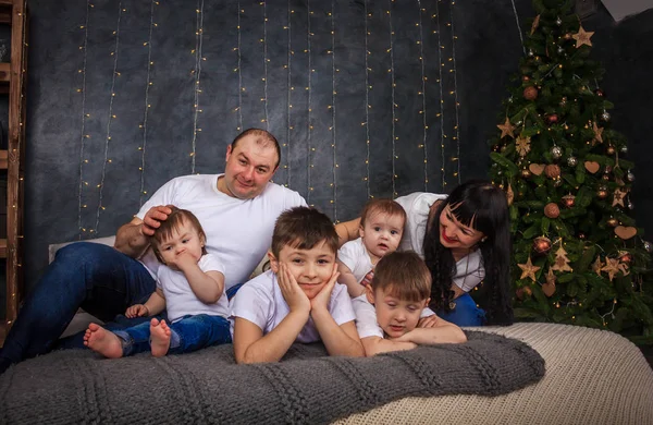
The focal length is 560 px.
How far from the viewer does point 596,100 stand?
3402 mm

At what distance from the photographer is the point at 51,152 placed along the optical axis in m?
3.44

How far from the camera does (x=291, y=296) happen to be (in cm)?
160

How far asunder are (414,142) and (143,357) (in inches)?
118

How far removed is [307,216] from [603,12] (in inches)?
131

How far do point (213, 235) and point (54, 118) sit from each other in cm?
192

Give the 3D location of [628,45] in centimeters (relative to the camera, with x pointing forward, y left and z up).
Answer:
(383, -205, 114)

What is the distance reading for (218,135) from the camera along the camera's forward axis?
12.2 feet

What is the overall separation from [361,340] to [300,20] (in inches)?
111

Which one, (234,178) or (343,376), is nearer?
(343,376)

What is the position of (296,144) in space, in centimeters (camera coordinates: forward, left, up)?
(389, 21, 47)

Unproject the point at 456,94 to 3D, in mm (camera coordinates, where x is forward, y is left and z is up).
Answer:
(4250, -981, 891)

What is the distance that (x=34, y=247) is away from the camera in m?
3.41

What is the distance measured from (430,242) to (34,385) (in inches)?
58.2

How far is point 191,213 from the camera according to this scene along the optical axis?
203cm

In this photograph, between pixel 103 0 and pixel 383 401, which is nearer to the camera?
pixel 383 401

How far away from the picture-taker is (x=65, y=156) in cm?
346

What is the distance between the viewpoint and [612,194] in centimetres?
334

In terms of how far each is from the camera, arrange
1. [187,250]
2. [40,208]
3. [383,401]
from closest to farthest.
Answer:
[383,401] → [187,250] → [40,208]

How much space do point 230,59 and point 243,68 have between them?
4.0 inches

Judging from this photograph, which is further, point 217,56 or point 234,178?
point 217,56

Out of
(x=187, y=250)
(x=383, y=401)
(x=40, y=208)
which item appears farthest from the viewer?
(x=40, y=208)

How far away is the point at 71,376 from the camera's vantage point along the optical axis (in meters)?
1.23
